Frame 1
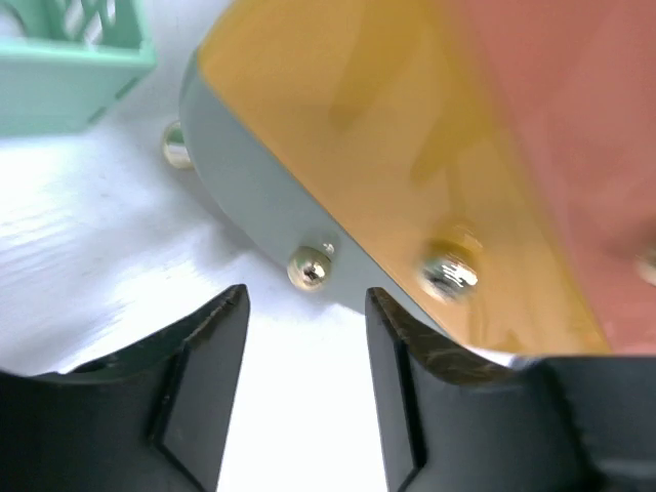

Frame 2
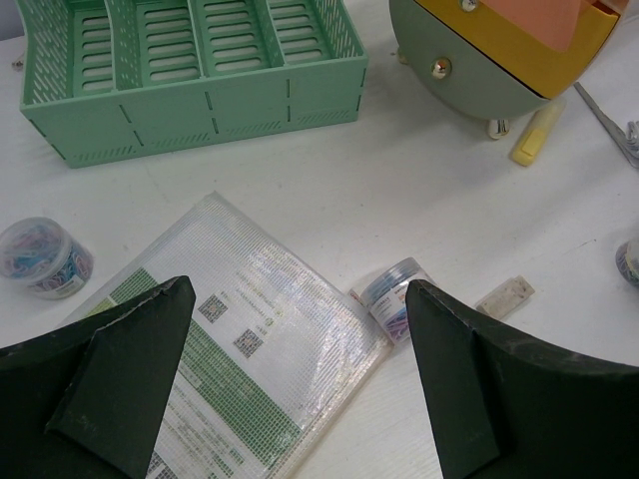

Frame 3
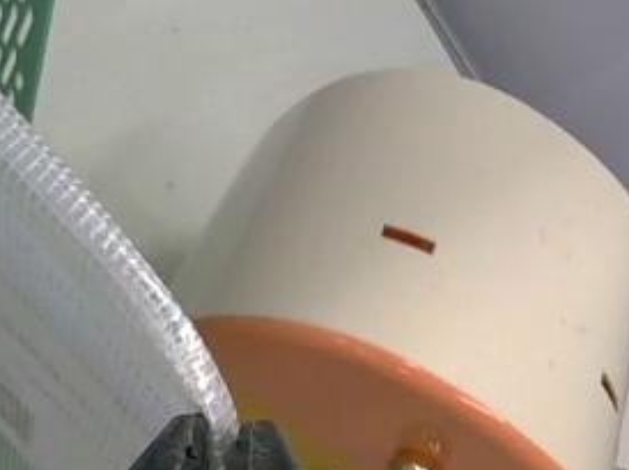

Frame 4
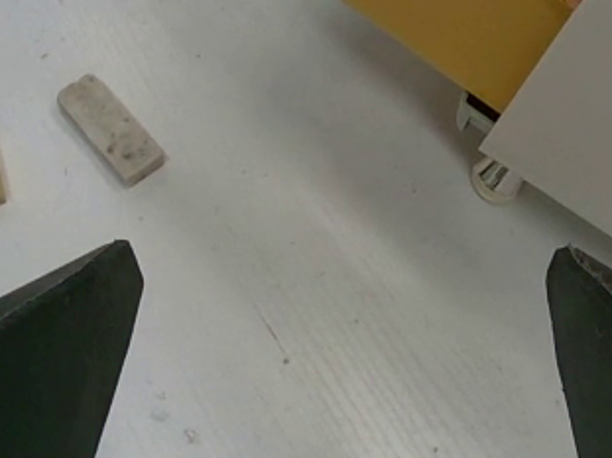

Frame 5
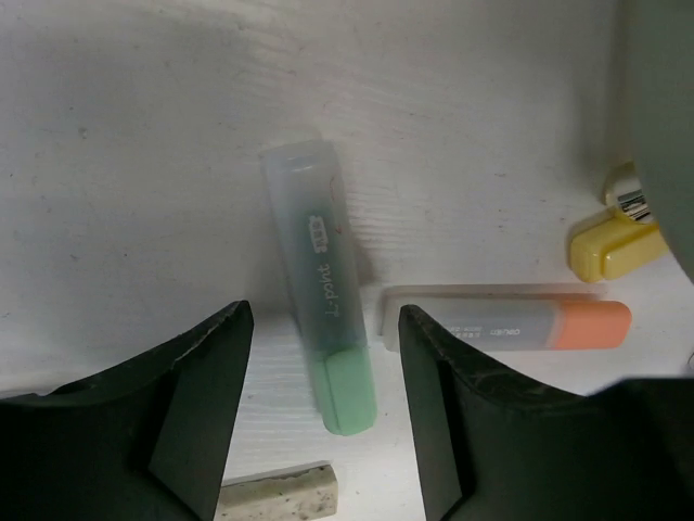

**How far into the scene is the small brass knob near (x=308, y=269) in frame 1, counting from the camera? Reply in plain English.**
It's roughly 20.2 centimetres from the lens.

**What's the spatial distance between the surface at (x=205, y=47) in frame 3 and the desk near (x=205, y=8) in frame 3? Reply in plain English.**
About 3.7 centimetres, straight-line.

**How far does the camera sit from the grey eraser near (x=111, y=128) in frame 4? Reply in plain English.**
35.3 centimetres or so.

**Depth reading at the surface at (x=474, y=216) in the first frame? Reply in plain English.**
Somewhere near 13.5 centimetres.

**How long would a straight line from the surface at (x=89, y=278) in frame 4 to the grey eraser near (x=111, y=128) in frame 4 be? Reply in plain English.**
Looks like 23.5 centimetres.

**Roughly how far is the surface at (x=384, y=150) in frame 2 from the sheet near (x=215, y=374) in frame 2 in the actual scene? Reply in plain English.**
Somewhere around 29.6 centimetres.

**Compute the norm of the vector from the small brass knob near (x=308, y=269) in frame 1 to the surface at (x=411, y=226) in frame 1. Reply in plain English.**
My estimate is 6.9 centimetres.

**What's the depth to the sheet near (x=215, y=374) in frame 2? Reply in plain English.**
33.4 centimetres, roughly.

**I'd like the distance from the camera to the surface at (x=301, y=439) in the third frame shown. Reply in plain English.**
Estimated at 38.4 centimetres.

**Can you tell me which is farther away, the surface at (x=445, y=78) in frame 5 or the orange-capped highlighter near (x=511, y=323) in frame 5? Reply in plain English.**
The orange-capped highlighter near (x=511, y=323) in frame 5 sits farther back.

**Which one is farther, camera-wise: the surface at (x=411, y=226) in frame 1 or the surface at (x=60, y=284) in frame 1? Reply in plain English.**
The farther one is the surface at (x=60, y=284) in frame 1.

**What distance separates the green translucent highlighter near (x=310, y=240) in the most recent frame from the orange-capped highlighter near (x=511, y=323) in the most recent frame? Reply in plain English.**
About 9.6 centimetres apart.

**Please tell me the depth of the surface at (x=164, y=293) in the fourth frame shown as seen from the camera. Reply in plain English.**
It's about 34.0 centimetres away.

